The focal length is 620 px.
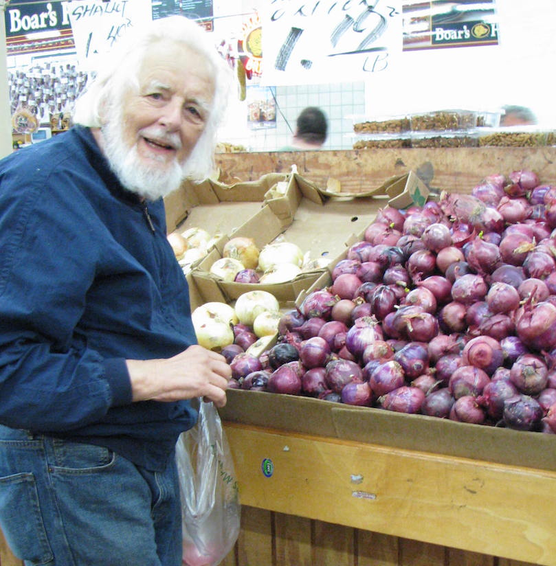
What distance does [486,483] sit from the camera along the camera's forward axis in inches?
53.9

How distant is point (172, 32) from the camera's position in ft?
3.98

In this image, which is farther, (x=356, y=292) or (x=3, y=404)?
(x=356, y=292)

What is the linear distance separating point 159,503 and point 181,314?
0.41 m

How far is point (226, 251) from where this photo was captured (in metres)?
2.67

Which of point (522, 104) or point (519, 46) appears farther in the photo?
point (522, 104)

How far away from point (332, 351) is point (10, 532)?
0.94 metres

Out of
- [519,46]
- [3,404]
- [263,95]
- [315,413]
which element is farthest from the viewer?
[263,95]

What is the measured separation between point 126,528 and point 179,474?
1.40 ft

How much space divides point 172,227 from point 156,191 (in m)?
1.90

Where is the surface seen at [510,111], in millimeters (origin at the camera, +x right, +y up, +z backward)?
(1348, 995, -3609)

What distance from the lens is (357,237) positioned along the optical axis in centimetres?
236

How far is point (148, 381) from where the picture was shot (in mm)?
1125

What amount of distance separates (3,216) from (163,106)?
0.38m

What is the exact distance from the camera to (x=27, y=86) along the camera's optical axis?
5.55 m

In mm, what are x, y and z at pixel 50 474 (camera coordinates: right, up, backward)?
(-417, -352, -1141)

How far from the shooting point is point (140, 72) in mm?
1191

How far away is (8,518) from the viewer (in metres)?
1.17

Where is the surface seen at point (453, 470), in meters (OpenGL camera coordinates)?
(0.40, -0.42, -1.40)

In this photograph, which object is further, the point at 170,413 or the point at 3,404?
the point at 170,413

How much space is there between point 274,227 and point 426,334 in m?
1.29

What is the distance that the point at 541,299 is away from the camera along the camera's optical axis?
1589mm

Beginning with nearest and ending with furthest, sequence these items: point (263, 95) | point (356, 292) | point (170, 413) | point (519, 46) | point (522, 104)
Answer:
point (170, 413)
point (356, 292)
point (519, 46)
point (522, 104)
point (263, 95)
